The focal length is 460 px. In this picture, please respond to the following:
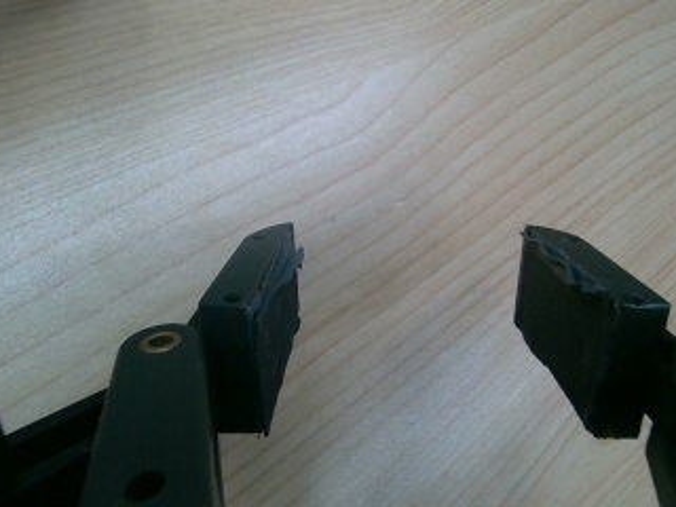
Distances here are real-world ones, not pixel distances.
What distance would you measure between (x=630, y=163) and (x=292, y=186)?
0.126 m

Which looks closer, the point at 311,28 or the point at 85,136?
the point at 85,136

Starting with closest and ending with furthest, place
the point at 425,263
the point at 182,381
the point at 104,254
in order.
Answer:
the point at 182,381 → the point at 104,254 → the point at 425,263

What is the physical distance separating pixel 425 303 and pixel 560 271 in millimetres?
49

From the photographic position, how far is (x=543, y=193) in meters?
0.145

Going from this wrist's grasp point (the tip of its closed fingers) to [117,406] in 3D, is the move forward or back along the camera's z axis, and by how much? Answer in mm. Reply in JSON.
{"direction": "back", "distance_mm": 53}

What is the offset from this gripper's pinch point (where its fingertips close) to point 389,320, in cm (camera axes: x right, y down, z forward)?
(-0.2, 1.6, 1.1)

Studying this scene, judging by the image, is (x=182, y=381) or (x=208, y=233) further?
(x=208, y=233)

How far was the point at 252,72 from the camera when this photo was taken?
12.0 centimetres

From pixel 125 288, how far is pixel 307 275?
0.135 feet

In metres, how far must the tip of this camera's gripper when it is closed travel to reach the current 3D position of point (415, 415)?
0.042

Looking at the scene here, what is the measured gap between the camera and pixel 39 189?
0.333ft

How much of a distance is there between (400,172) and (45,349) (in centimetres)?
9.4

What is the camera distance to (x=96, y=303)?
101mm

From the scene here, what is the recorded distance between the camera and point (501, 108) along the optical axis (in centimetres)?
14.5

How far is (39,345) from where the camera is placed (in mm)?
97

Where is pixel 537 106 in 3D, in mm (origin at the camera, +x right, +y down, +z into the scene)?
(67, -49, 150)

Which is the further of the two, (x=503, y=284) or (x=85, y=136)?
(x=503, y=284)

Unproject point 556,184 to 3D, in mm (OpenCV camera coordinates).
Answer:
(72, -23, 147)

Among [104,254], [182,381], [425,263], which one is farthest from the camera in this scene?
[425,263]

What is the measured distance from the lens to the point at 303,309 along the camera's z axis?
11.5 cm

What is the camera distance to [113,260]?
10.4 centimetres

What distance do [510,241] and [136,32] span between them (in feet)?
0.379

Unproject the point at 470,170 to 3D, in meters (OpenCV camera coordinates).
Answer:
(0.040, -0.025, 0.137)

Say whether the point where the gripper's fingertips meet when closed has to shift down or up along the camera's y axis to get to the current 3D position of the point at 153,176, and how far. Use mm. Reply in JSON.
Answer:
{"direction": "up", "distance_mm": 20}

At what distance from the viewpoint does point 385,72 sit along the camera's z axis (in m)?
0.133
